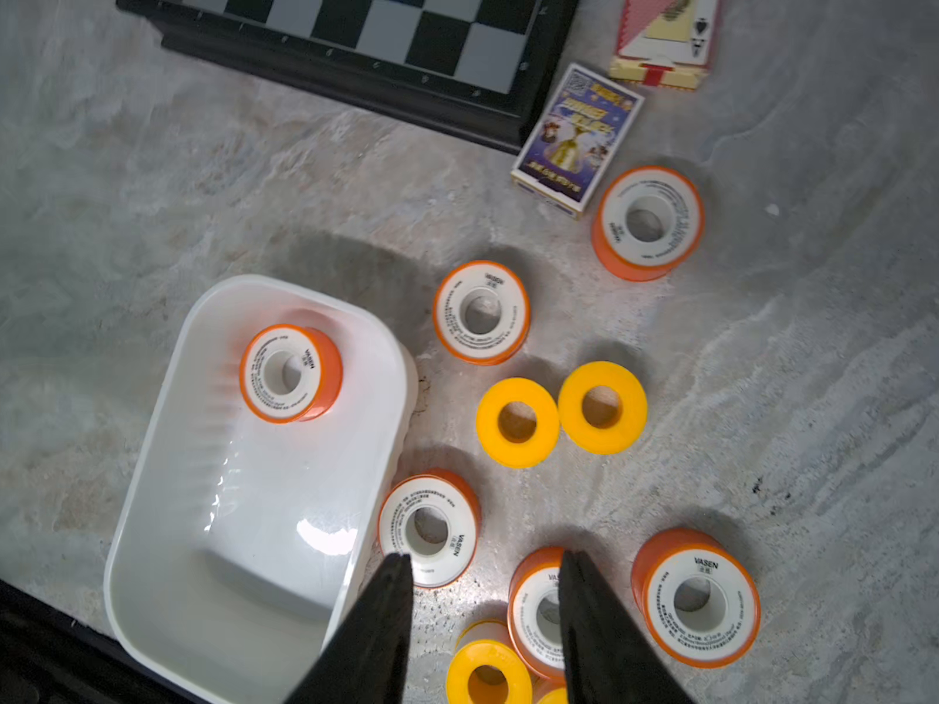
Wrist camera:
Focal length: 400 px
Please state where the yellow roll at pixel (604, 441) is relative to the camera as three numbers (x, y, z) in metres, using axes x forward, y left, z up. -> [0.267, -0.086, -0.059]
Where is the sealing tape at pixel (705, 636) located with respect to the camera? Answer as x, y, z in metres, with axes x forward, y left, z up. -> [0.249, -0.144, -0.170]
